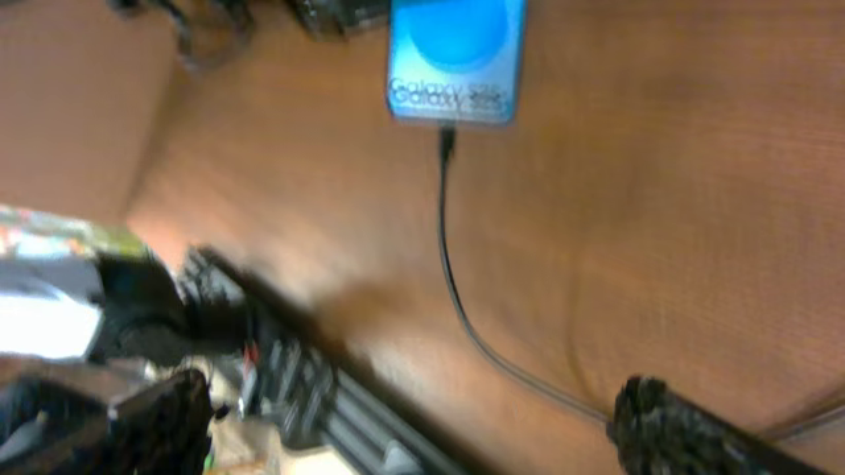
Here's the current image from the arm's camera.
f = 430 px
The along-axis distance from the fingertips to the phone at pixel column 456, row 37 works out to 19.6 centimetres.
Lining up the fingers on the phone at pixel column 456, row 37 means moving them 2.0 centimetres to the right and 7.3 centimetres up.
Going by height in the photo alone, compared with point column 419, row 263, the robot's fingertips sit lower.
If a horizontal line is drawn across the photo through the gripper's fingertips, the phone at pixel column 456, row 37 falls above it.
